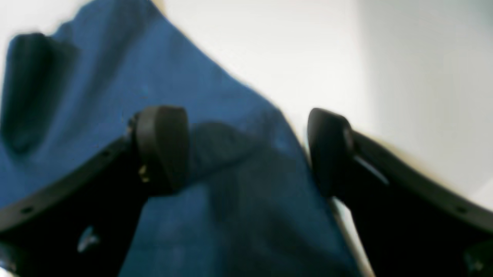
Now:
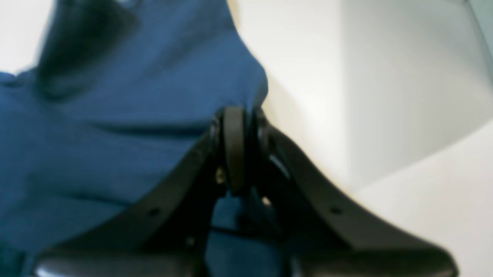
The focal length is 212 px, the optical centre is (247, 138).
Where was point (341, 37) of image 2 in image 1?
[355, 18]
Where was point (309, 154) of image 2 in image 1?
hidden
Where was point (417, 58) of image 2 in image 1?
[470, 26]
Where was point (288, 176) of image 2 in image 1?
on the gripper
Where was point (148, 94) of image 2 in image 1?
hidden
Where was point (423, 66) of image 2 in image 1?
[481, 37]
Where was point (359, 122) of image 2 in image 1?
[395, 134]
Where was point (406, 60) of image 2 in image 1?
[455, 33]
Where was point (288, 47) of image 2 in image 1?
[286, 47]
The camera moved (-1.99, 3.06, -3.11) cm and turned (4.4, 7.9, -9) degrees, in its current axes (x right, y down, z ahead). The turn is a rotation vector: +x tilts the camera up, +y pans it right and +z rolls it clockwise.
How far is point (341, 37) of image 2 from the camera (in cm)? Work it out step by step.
In image 1: (355, 18)
Lens distortion: small
Corrected for the turn = (355, 18) rotated by (-4.4, -7.9, 9) degrees = (332, 59)
Shift in y = 59 − 37 = 22 px
Pixels from centre = 59 − 138 = -79 px
Depth = (focal length × move down − pixels from centre × move ahead) / shift = (212 × 3.06 − (-79) × (-3.11)) / 22 = (648.72 − 245.69) / 22 = 403.03 / 22 = 18.3 cm
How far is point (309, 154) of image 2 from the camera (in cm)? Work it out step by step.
In image 1: hidden, so can't triangulate
Estimated depth ≈ 14.6 cm
